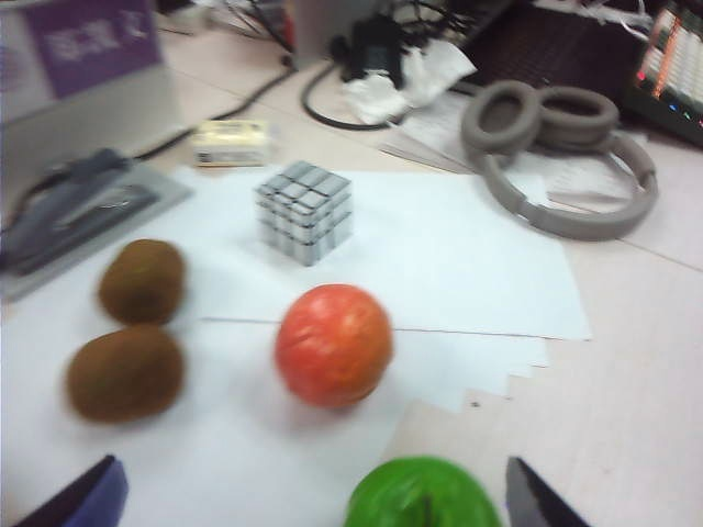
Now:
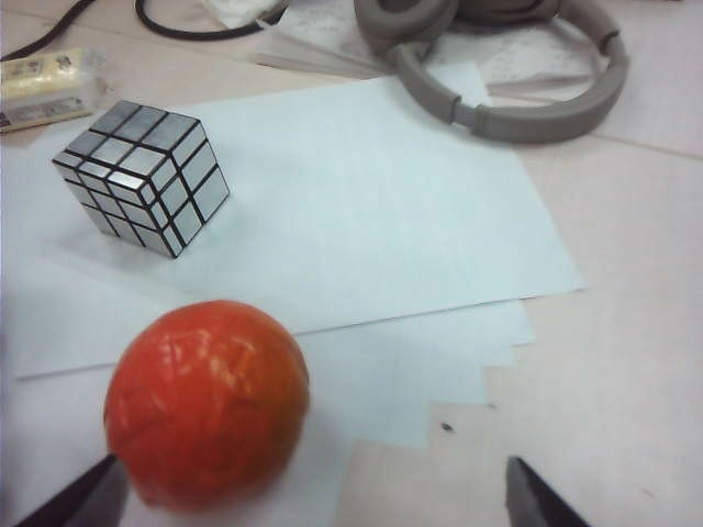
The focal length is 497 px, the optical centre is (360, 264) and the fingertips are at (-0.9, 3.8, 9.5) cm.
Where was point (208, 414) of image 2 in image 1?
[339, 339]
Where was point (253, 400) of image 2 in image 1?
[364, 339]
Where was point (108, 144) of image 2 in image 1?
[292, 185]
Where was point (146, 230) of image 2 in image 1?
[298, 243]
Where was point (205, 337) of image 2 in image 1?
[343, 300]
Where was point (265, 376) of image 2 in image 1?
[374, 328]
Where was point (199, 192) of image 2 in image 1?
[337, 227]
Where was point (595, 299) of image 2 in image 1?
[599, 348]
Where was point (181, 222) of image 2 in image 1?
[322, 243]
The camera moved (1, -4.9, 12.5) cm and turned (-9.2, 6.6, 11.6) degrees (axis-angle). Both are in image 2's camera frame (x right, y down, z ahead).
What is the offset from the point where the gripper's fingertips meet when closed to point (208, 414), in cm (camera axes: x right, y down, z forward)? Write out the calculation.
Same point in image 1: (339, 339)
Lens distortion: small
Without the rotation = (339, 339) rotated by (9.2, -6.6, -11.6) degrees = (289, 268)
Disparity in y = 268 - 414 = -146 px
Pixels from centre = 268 - 264 = 4 px
Depth = (focal length * move down - pixels from centre * move ahead) / disparity = (497 * (-4.9) - 4 * 12.5) / (-146) = (-2435.3 - 50) / (-146) = -2485.3 / (-146) = 17.0 cm
Right of the camera = (x - centre x) * depth / focal length = (208 - 360) * 17.0 / 497 = -5.2 cm
Down from the camera = (y - centre y) * depth / focal length = (414 - 264) * 17.0 / 497 = 5.1 cm
From the fingertips = (right, down, depth) - fingertips = (-5.2, 5.1, 17.0) - (-0.9, 3.8, 9.5) = (-4.3, 1.3, 7.5) cm
Between the fingers? no
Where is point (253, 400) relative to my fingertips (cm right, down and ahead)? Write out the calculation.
Same point in image 1: (364, 339)
Lens distortion: small
Without the rotation = (364, 339) rotated by (9.2, -6.6, -11.6) degrees = (314, 263)
Disparity in y = 263 - 400 = -137 px
Pixels from centre = 263 - 264 = -1 px
Depth = (focal length * move down - pixels from centre * move ahead) / disparity = (497 * (-4.9) - (-1) * 12.5) / (-137) = (-2435.3 - (-12.5)) / (-137) = -2422.8 / (-137) = 17.7 cm
Right of the camera = (x - centre x) * depth / focal length = (253 - 360) * 17.7 / 497 = -3.8 cm
Down from the camera = (y - centre y) * depth / focal length = (400 - 264) * 17.7 / 497 = 4.8 cm
From the fingertips = (right, down, depth) - fingertips = (-3.8, 4.8, 17.7) - (-0.9, 3.8, 9.5) = (-2.9, 1.0, 8.2) cm
Between the fingers? no
